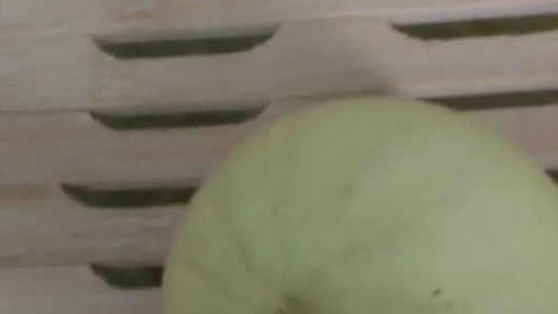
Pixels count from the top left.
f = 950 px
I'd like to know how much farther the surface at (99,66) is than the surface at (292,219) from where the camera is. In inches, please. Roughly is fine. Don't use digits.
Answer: two inches
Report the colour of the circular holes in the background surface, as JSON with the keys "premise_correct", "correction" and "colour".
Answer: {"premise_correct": false, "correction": "The openings are long narrow slots, not circular holes.", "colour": "dark green"}
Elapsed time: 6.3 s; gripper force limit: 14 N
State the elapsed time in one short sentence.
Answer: The elapsed time is 6.3 s.
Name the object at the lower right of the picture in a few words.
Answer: A pale green, rounded fruit
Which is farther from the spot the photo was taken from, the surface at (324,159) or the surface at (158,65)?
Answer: the surface at (158,65)
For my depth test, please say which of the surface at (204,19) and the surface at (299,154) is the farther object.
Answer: the surface at (204,19)
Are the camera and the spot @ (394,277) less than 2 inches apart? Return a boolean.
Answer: false
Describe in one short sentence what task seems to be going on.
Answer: The camera is close over a pale green fruit on a slatted surface, possibly to pick it up.
